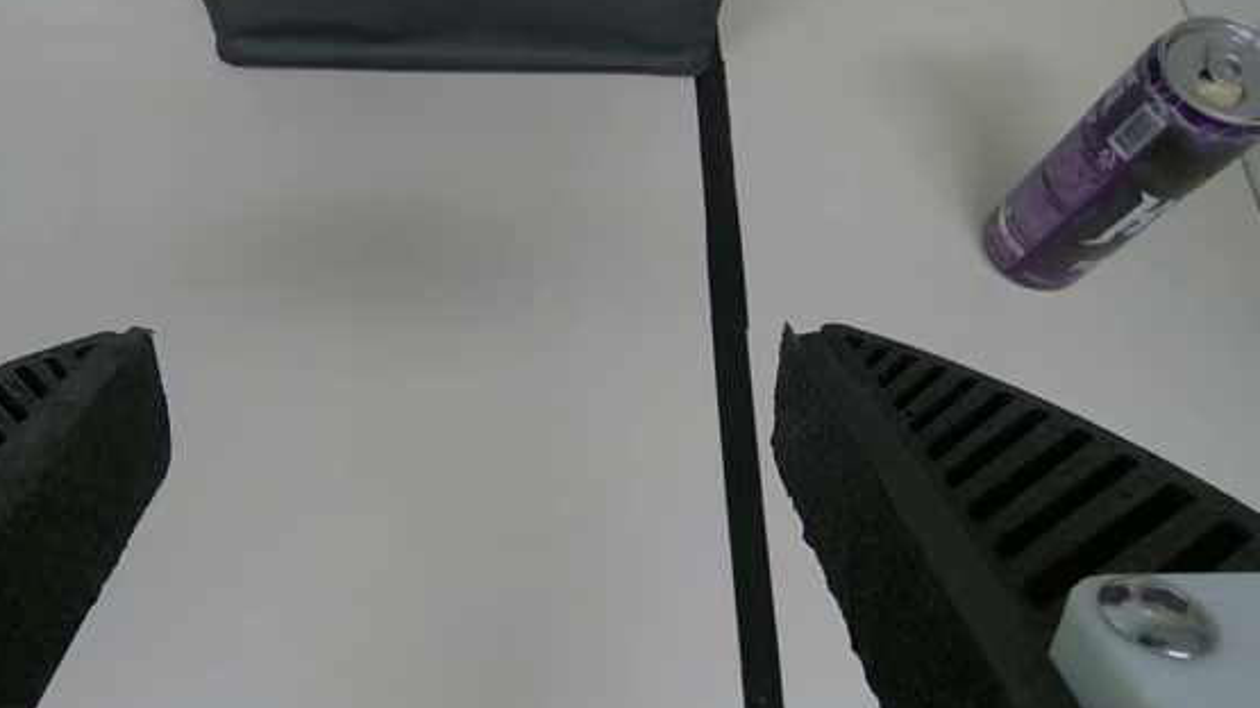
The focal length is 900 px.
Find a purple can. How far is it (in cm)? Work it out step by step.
Position in the image: (1136, 162)
Opposite edges: (1093, 105), (1171, 205)
Span in pixels = √((1171 - 1093)² + (205 - 105)²) = 127 px
Actual span ≈ 5.6 cm
Distance = focal length × actual span / span in pixels = 900 × 5.6 / 127 = 39.7 cm
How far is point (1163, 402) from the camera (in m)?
0.458
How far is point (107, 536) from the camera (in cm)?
9.7
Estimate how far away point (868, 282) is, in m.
0.484
